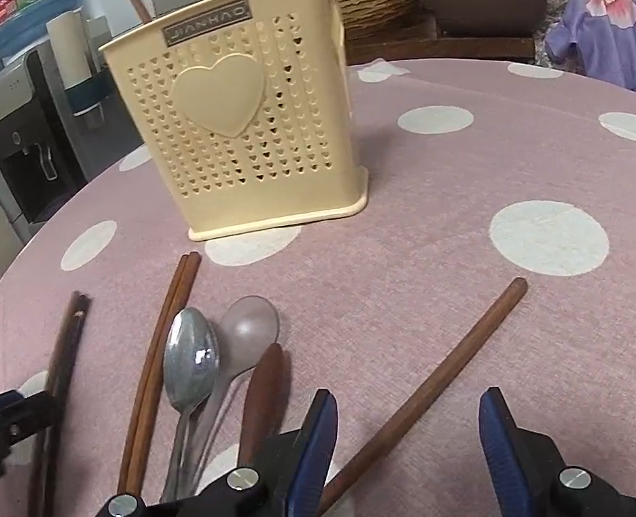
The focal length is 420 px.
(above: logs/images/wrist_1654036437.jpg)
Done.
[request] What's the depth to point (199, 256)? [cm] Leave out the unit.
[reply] 27.8
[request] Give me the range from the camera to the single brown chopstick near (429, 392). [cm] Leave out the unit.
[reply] 15.5
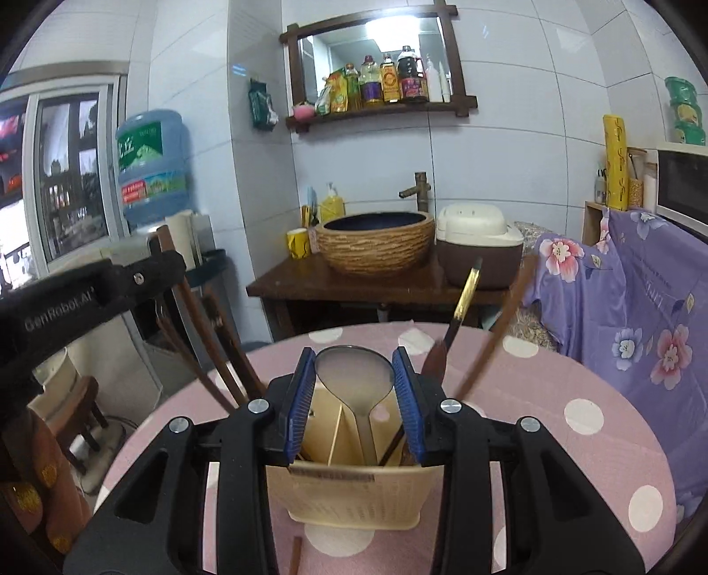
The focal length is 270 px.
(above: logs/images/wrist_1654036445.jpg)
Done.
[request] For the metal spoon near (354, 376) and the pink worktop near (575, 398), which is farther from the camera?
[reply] pink worktop
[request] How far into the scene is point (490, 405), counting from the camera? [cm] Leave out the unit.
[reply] 31.3
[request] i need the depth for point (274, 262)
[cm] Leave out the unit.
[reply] 100.2
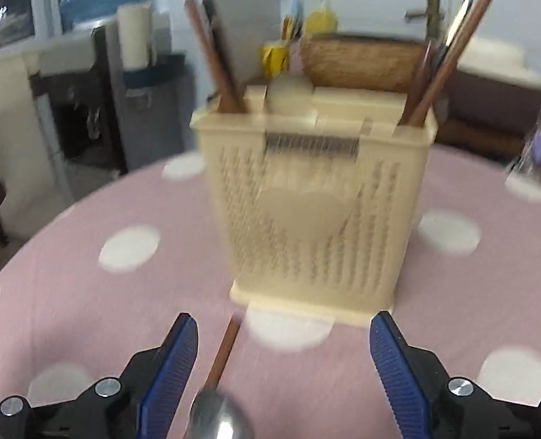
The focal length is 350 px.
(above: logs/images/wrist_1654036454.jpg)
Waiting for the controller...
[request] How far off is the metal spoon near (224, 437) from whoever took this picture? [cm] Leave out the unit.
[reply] 17.3
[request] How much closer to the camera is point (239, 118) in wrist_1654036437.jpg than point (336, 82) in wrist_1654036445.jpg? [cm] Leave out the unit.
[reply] 60.1
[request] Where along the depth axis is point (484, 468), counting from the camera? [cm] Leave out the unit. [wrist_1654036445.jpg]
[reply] 4.8
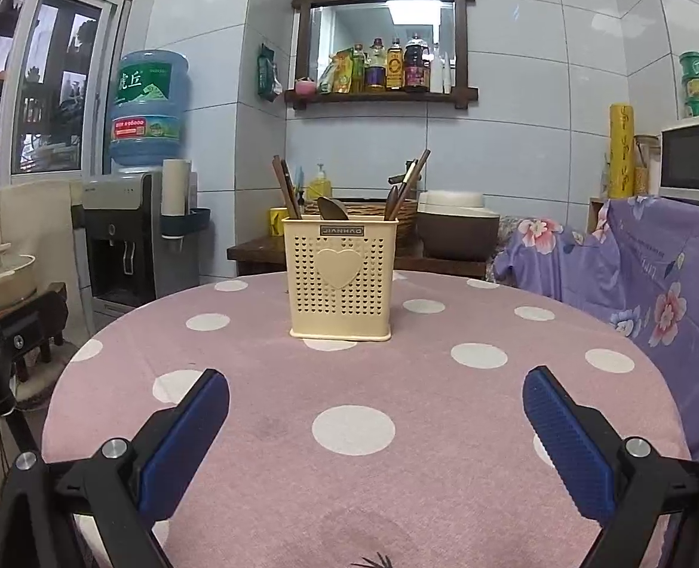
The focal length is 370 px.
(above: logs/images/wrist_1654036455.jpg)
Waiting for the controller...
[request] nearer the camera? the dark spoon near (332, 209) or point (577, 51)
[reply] dark spoon near (332, 209)
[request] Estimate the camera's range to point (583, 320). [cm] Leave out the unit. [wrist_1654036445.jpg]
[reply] 49.9
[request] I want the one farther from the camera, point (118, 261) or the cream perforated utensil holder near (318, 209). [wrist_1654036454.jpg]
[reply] point (118, 261)
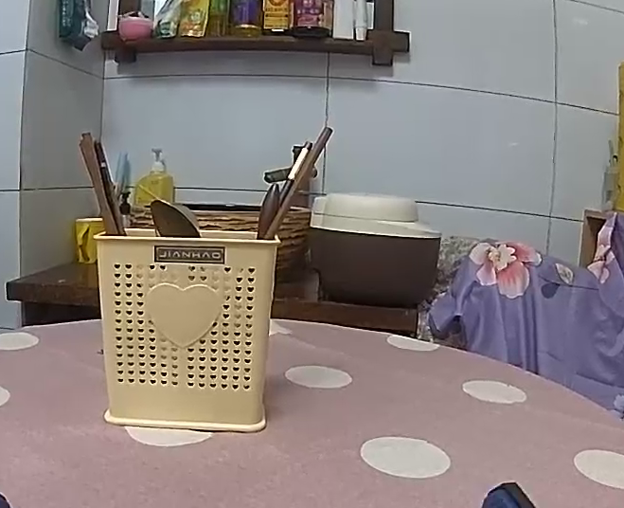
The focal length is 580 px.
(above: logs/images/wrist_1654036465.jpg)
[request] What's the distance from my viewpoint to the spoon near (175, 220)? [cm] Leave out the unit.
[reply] 43.3
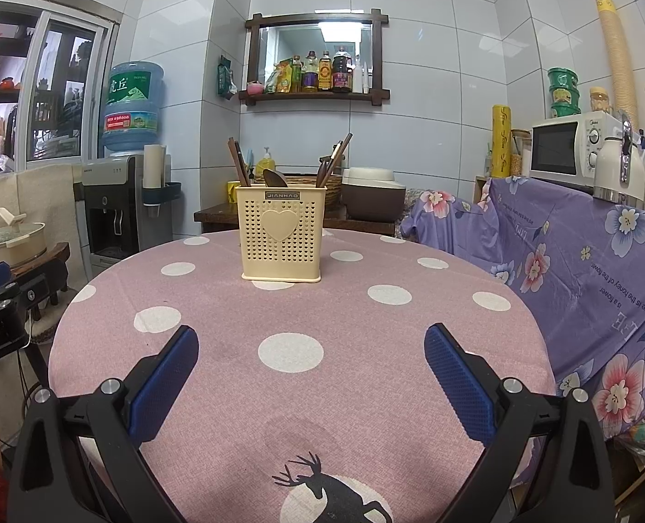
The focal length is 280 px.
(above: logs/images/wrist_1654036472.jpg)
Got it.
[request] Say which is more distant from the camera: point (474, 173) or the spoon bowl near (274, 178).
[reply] point (474, 173)
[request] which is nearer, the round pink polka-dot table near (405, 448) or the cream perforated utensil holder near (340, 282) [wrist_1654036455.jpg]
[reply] round pink polka-dot table
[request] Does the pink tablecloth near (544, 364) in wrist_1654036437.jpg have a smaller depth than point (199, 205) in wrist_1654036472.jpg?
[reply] yes
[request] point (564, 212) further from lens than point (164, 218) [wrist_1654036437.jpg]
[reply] no
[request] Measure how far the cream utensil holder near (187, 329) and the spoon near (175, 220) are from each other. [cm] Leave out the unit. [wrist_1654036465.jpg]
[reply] 8.4
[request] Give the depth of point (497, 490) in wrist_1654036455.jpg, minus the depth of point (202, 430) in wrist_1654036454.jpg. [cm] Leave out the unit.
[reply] 3.6
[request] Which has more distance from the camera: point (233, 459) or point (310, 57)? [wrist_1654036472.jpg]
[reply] point (310, 57)
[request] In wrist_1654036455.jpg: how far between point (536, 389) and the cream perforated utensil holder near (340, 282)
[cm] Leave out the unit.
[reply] 36.5
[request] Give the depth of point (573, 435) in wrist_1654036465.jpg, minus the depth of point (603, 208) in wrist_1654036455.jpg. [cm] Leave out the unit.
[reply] -56.2
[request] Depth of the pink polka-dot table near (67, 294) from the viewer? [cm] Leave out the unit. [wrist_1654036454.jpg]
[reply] 30.0
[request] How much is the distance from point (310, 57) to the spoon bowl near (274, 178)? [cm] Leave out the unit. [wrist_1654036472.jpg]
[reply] 114.3
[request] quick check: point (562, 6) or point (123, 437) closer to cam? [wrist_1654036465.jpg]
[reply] point (123, 437)
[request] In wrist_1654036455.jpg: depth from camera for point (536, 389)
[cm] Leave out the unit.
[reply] 9.8
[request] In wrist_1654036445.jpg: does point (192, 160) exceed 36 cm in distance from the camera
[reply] yes
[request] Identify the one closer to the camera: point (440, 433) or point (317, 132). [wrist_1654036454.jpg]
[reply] point (440, 433)
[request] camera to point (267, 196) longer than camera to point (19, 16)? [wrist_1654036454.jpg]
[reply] no
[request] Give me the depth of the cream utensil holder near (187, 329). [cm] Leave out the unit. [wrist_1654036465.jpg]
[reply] 43.7
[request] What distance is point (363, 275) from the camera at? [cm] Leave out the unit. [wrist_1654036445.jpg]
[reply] 78.2
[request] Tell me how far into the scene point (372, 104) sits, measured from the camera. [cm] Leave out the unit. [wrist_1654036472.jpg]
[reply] 124.5
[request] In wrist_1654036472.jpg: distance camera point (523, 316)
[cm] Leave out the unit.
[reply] 35.4
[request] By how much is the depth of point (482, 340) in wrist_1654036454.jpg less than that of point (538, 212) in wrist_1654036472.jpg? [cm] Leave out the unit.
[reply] 50.0
